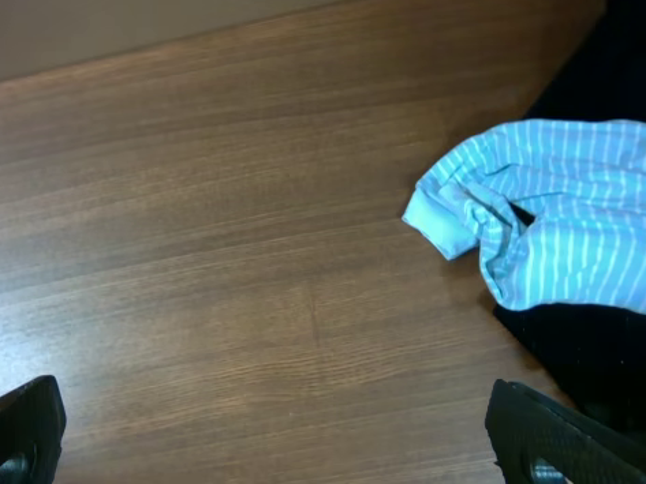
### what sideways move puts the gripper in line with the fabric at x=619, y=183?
25.4 centimetres right

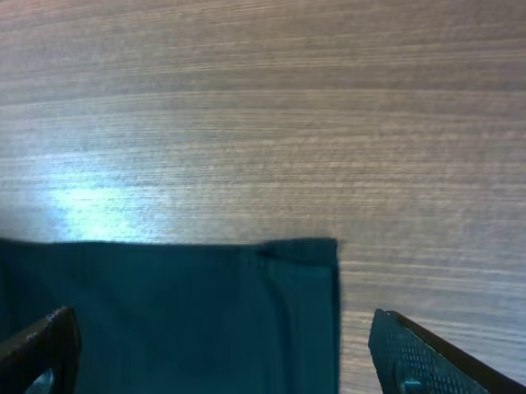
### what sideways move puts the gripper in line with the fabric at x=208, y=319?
1.5 centimetres left

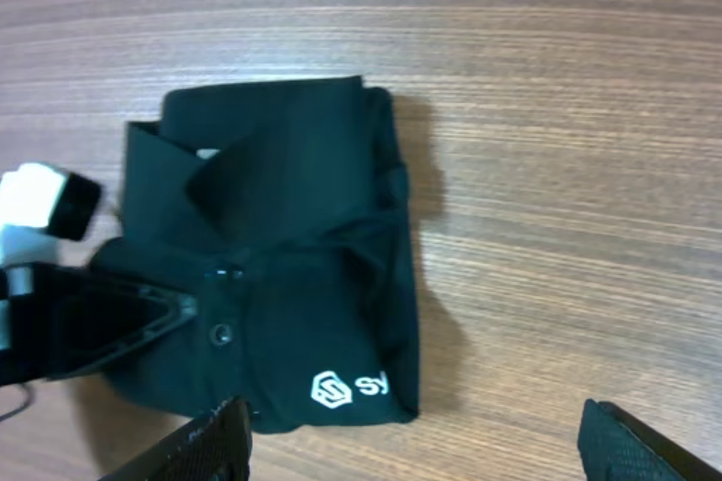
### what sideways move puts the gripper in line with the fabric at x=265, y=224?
9.0 centimetres left

